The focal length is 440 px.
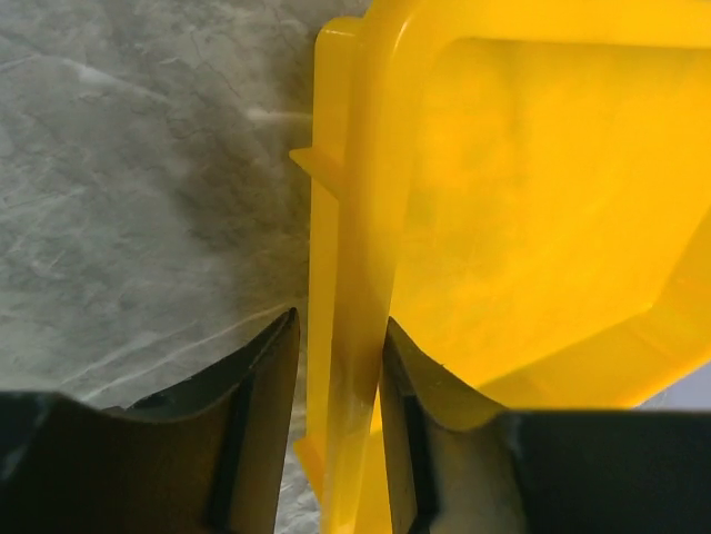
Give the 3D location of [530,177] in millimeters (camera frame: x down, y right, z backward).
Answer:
(-44, 84, -207)

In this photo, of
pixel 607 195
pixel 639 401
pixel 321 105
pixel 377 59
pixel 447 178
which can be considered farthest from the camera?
pixel 639 401

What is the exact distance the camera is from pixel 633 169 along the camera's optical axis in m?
0.25

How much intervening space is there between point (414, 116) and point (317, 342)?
11.0 cm

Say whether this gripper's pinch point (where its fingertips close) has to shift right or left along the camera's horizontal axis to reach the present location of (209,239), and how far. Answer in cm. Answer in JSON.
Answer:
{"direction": "left", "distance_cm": 4.3}

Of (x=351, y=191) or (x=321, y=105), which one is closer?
(x=351, y=191)

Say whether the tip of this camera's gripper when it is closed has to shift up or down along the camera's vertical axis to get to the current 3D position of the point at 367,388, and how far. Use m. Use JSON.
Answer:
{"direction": "down", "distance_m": 0.018}

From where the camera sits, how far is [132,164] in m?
0.12

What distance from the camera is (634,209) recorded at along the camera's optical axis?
273 mm

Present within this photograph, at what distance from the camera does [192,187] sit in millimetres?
135

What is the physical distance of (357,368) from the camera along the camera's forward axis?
0.409 feet

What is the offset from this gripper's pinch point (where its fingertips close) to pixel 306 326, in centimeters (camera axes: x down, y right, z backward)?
(0.7, -1.5, -4.2)

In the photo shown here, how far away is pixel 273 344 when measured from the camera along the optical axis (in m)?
0.11

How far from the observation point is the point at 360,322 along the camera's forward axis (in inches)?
4.56

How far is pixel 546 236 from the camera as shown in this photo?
241 millimetres

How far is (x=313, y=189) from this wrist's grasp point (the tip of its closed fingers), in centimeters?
4.6

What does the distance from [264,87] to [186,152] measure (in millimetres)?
31

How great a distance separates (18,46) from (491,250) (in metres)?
0.20

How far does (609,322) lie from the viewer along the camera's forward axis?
35.4cm

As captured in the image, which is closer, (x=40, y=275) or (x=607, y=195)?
(x=40, y=275)

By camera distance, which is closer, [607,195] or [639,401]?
[607,195]

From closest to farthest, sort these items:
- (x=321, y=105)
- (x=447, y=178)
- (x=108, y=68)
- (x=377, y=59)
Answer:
(x=377, y=59) → (x=108, y=68) → (x=321, y=105) → (x=447, y=178)

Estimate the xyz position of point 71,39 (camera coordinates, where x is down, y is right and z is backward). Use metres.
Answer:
(-0.055, -0.067, -0.102)

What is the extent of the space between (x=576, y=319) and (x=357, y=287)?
26.8cm

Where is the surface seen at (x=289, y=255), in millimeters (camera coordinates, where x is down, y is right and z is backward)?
(-6, -25, -168)

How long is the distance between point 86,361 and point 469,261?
169 mm

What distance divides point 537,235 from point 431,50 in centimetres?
17.5
